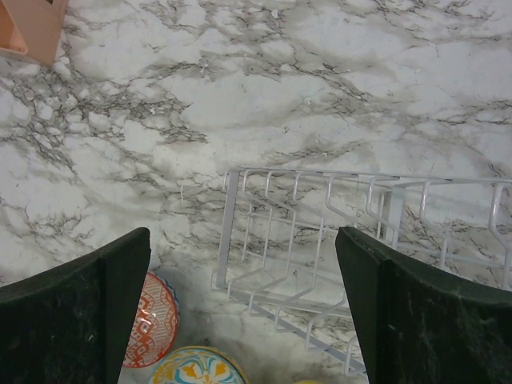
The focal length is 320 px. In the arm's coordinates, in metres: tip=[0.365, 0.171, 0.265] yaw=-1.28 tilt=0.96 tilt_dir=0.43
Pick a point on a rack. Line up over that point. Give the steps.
Rack: pixel (320, 249)
Going straight down, the gripper lands at: (287, 220)
Error right in the image: about 0.039 m
Error up in the image: about -0.036 m
Image right, in the arm's axes = (cos(yaw), sin(yaw)) = (cos(-1.28), sin(-1.28)) = (0.287, -0.958)
Image up, in the arm's axes = (-sin(yaw), cos(yaw)) = (0.958, 0.287)
Move = error right * image right + error up * image up = 0.039 * (0.287, -0.958) + (-0.036) * (0.958, 0.287) = (-0.023, -0.048) m
New position = tip + move = (0.365, 0.171) + (-0.023, -0.048) = (0.342, 0.123) m
Distance to move = sqrt((-0.023)^2 + (-0.048)^2) = 0.053 m
Lined up to begin with (within 0.02 m)? 0.053 >= 0.02, so no
